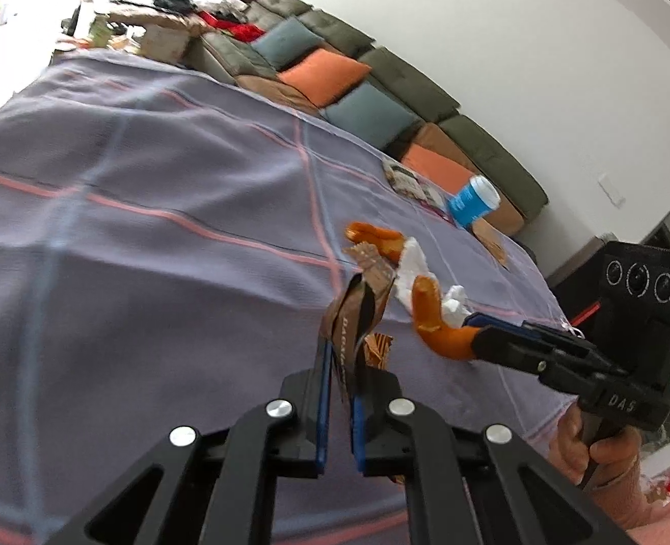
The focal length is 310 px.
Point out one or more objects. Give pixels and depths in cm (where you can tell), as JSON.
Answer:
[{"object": "sofa", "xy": [392, 97], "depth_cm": 145.7}, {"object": "brown foil wrapper", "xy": [359, 311]}, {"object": "striped cloth", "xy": [137, 214], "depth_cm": 12.3}, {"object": "plaid cloth", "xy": [137, 245], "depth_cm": 11.3}]

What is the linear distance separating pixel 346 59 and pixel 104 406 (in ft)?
6.120

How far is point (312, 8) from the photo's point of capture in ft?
5.741

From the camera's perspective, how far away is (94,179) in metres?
0.116

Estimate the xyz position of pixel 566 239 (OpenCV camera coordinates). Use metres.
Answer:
(1.235, -0.170, 1.337)

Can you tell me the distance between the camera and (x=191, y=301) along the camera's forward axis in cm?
11.7

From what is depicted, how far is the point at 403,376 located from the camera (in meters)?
0.174

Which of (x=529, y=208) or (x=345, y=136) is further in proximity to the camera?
(x=529, y=208)

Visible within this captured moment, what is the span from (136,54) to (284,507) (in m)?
1.016

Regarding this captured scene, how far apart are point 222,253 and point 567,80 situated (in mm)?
1917

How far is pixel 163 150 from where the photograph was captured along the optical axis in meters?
0.158

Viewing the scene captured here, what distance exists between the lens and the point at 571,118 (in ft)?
3.794

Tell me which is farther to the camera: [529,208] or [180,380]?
[529,208]

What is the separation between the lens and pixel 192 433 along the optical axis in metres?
0.063

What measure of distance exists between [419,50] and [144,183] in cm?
203.7

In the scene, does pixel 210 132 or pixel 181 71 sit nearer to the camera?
pixel 210 132

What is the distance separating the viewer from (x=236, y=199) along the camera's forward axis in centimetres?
17.5

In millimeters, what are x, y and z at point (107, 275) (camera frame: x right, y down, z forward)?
(-85, 1, 94)
